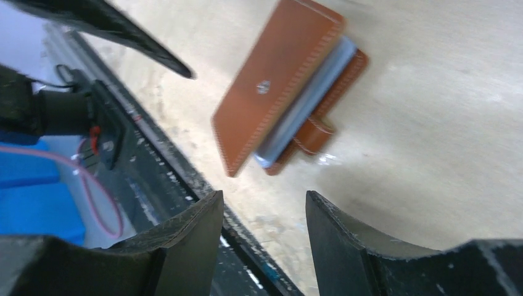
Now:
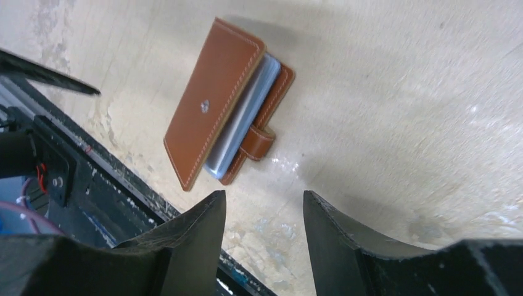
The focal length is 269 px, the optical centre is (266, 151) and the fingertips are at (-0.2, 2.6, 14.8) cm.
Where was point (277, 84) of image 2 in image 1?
[347, 70]
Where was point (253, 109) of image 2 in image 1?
[315, 96]
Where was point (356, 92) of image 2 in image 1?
[447, 91]
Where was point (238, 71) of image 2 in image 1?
[307, 51]
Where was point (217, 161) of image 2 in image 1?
[267, 148]
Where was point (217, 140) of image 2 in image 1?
[274, 126]
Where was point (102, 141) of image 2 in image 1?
[151, 112]
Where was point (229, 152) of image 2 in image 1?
[281, 141]
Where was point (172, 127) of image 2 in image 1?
[223, 106]
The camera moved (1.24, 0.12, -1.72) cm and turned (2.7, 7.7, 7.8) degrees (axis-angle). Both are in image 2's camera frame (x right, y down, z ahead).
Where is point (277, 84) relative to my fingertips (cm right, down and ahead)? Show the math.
Same point in image 1: (347, 70)
Lens distortion: small
With the camera's turn undone = (347, 70) rotated by (-2.7, -7.7, -7.8) degrees = (298, 78)
Disparity in x = 298 - 277 = 21 px
Pixels from centre = 298 - 266 = 32 px
Depth = (focal length * move right - pixels from centre * move ahead) / disparity = (269 * 1.24 - 32 * (-1.72)) / 21 = (333.56 - (-55.04)) / 21 = 388.6 / 21 = 18.5 cm
Right of the camera = (x - centre x) * depth / focal length = (277 - 266) * 18.5 / 269 = 0.8 cm
Down from the camera = (y - centre y) * depth / focal length = (84 - 151) * 18.5 / 269 = -4.6 cm
Offset = (right, down, depth) - fingertips = (0.8, -4.6, 18.5) - (-0.2, 2.6, 14.8) = (1.0, -7.2, 3.7) cm
Between the fingers? no
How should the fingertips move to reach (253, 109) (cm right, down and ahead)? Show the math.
Same point in image 1: (315, 96)
Lens distortion: small, but the shift is too small to rely on once the turn is undone
Depth: about 17.7 cm
Right of the camera = (x - centre x) * depth / focal length = (253 - 266) * 17.7 / 269 = -0.9 cm
Down from the camera = (y - centre y) * depth / focal length = (109 - 151) * 17.7 / 269 = -2.8 cm
Offset = (right, down, depth) - fingertips = (-0.9, -2.8, 17.7) - (-0.2, 2.6, 14.8) = (-0.7, -5.4, 2.9) cm
Between the fingers? no
